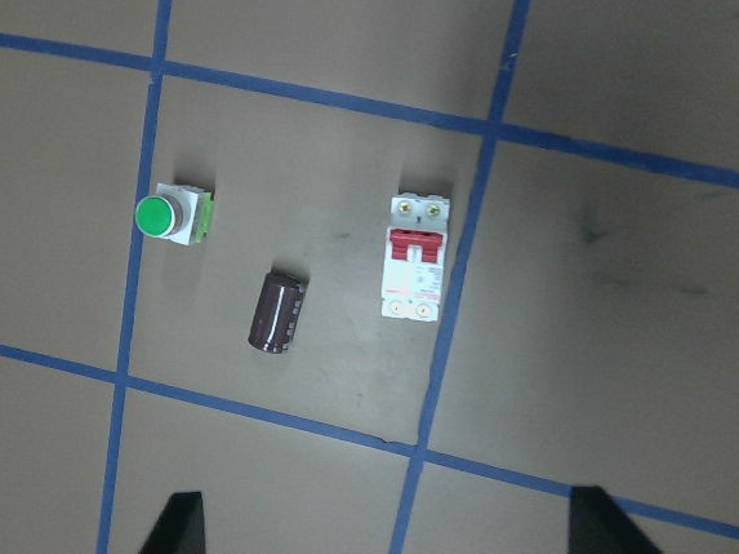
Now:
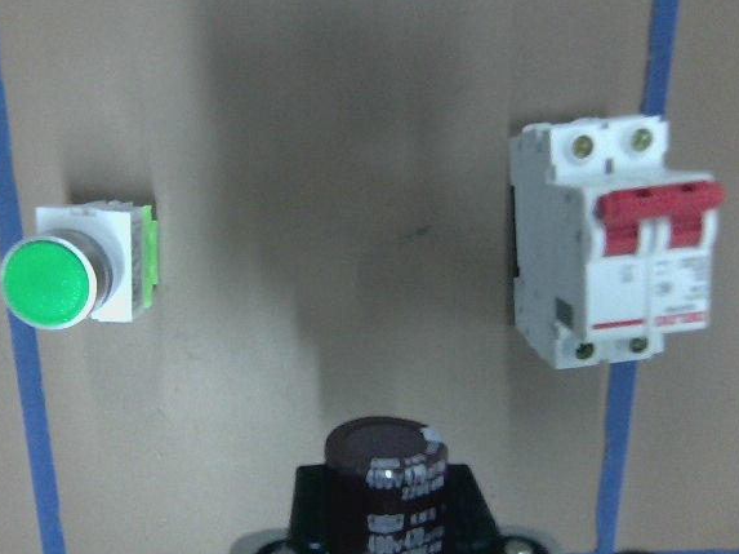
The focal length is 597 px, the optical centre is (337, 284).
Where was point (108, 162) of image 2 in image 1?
[197, 167]
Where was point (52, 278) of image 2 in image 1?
[157, 214]
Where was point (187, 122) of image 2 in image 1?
[238, 156]
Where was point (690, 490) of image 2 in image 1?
[473, 421]
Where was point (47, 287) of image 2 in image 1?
[154, 218]
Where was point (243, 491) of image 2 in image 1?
[225, 354]
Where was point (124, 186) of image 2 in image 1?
[201, 181]
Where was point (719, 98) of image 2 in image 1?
[514, 200]
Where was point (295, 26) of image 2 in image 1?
[299, 120]
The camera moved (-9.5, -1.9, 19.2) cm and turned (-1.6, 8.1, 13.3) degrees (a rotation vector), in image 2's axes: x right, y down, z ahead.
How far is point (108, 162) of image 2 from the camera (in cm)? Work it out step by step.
Same point in image 1: (197, 167)
Lens distortion: small
With the camera's turn undone = (197, 167) rotated by (1.6, -8.1, -13.3) degrees = (77, 191)
Parallax in x = 77 - 108 = -31 px
Pixels from centre = 77 - 337 = -260 px
Depth = (focal length * move right - pixels from centre * move ahead) / parallax = (597 * (-9.5) - (-260) * 19.2) / (-31) = (-5671.5 - (-4992)) / (-31) = -679.5 / (-31) = 21.9 cm
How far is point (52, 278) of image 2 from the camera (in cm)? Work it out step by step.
Same point in image 1: (157, 214)
Lens distortion: small
With the camera's turn undone = (157, 214) rotated by (1.6, -8.1, -13.3) degrees = (46, 249)
Parallax in y = 249 - 278 = -29 px
Pixels from centre = 249 - 284 = -35 px
Depth = (focal length * move down - pixels from centre * move ahead) / parallax = (597 * (-1.9) - (-35) * 19.2) / (-29) = (-1134.3 - (-672)) / (-29) = -462.3 / (-29) = 15.9 cm
